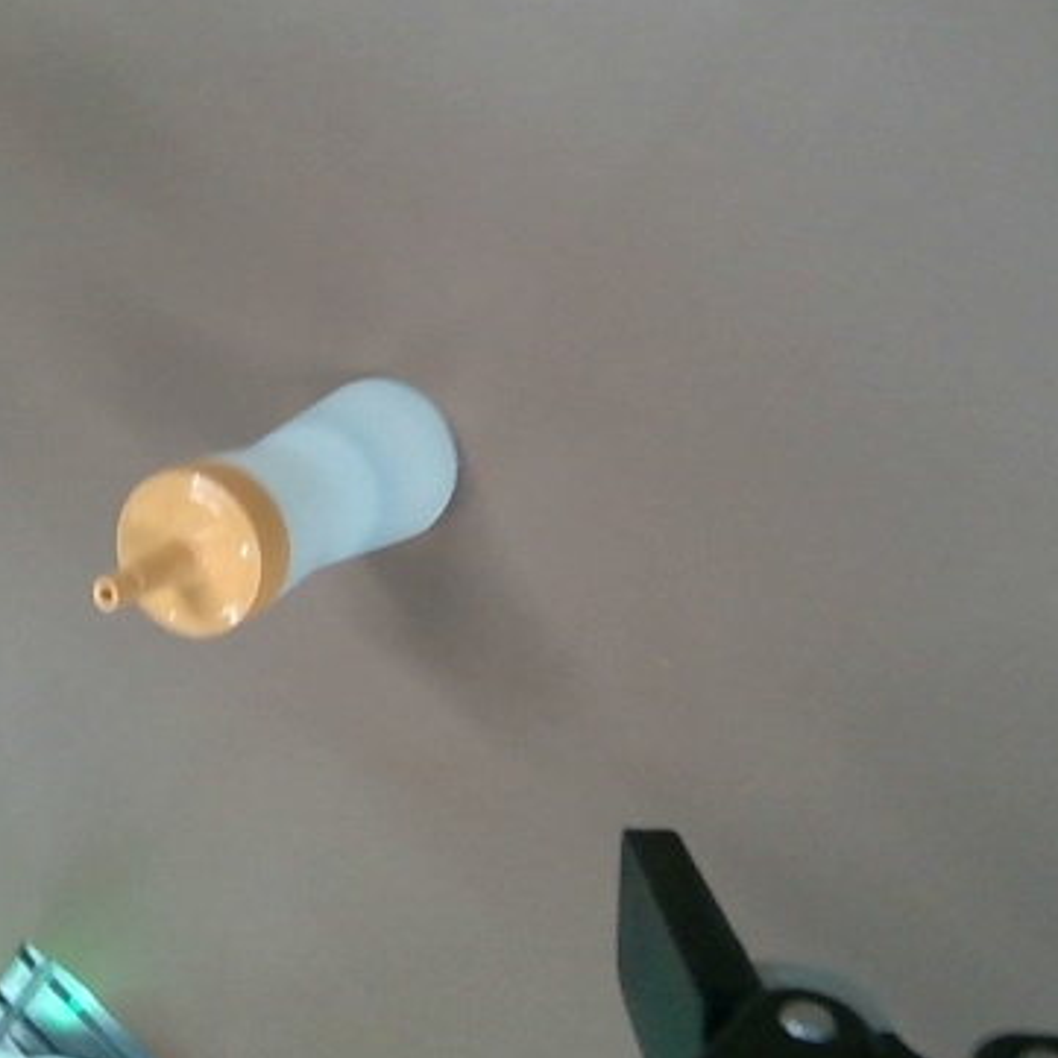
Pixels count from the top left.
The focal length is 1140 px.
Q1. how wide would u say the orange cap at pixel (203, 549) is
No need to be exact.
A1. 6 centimeters.

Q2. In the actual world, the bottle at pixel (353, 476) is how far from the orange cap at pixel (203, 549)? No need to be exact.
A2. 8 centimeters.

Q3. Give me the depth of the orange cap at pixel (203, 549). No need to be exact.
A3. 34 centimeters.

